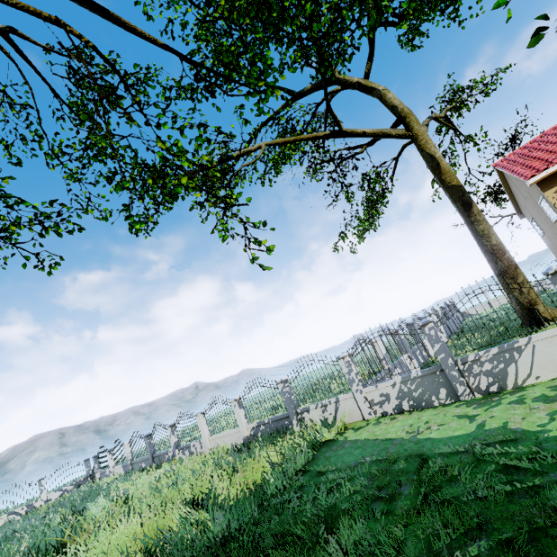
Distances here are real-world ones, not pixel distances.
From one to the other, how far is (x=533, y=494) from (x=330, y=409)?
7.92m

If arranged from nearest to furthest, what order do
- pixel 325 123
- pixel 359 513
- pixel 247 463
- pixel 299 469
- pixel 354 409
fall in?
pixel 359 513
pixel 299 469
pixel 247 463
pixel 354 409
pixel 325 123

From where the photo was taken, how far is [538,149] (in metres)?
16.5

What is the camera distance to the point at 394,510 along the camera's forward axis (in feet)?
14.4

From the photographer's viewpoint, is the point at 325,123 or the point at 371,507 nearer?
the point at 371,507

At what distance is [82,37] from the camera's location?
6094mm

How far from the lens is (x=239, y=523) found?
5.81 metres

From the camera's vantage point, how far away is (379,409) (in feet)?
31.9

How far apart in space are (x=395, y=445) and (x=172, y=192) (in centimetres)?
925

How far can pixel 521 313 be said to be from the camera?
13981 mm

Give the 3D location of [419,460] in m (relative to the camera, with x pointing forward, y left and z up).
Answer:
(5.58, -2.75, -3.54)

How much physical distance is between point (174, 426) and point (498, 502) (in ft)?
58.1

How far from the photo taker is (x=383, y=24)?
17.6m

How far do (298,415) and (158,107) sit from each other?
1198cm

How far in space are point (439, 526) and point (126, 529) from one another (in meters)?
8.13

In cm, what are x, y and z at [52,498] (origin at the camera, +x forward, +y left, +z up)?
(2339, 1814, -1774)

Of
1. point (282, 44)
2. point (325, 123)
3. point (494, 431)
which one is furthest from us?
point (325, 123)

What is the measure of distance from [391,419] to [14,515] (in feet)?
97.1

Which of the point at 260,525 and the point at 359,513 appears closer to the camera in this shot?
the point at 359,513

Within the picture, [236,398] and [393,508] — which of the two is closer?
[393,508]

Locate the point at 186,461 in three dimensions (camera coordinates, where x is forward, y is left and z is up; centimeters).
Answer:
(1468, 465, -928)

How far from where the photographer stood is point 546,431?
474cm

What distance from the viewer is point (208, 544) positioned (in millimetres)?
5381
